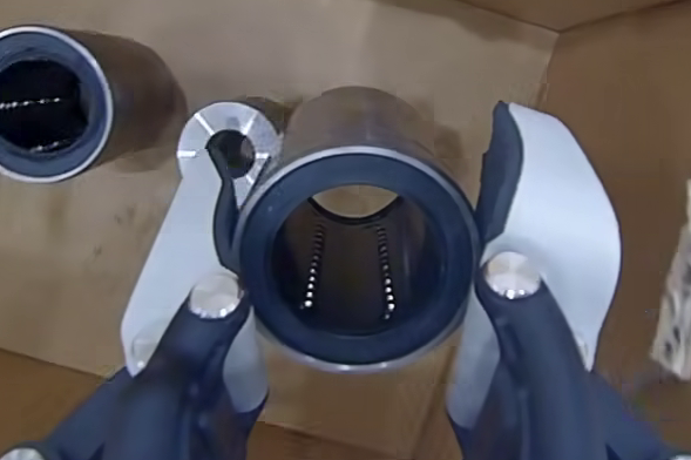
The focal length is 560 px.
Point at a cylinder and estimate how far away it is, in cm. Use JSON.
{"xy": [49, 106], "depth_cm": 20.8}
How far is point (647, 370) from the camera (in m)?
0.127
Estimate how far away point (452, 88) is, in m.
0.247
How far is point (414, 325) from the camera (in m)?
0.108
